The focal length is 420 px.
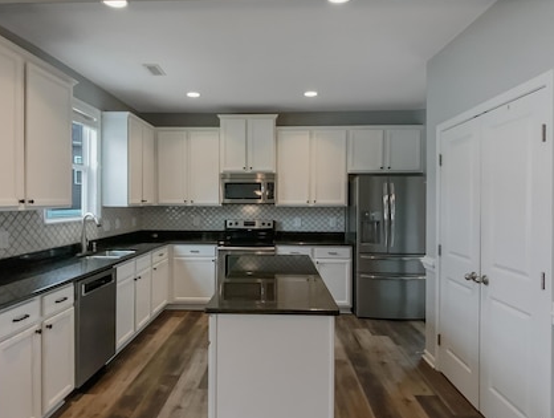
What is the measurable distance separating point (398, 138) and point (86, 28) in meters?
3.90

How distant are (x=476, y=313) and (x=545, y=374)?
747 millimetres

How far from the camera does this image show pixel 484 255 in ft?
9.09

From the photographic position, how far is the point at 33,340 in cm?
238

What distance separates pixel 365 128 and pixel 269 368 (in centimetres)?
418

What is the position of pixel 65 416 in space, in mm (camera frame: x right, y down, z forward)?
(-1402, 1371, 2669)

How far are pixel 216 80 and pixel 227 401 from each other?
322 centimetres

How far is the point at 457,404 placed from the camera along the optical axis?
292 cm

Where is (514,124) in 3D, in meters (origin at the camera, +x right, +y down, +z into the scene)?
(1.35, -0.48, 2.45)

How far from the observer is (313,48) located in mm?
3442

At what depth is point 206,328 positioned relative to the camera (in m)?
4.59

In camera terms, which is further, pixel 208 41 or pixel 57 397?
pixel 208 41

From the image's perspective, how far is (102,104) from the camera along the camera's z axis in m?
4.65

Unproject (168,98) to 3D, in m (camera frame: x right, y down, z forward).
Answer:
(-1.30, -1.31, 5.04)

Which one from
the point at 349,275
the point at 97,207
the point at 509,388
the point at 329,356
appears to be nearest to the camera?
the point at 329,356

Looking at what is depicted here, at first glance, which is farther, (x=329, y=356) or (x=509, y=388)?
(x=509, y=388)

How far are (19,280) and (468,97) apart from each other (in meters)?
3.28

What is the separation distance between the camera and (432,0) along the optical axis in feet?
8.65

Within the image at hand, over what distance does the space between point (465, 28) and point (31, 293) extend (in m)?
3.32

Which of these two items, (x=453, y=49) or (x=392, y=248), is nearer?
(x=453, y=49)

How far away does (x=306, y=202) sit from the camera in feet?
18.3

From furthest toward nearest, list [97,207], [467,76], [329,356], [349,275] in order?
[349,275], [97,207], [467,76], [329,356]

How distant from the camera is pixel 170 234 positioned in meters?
5.88
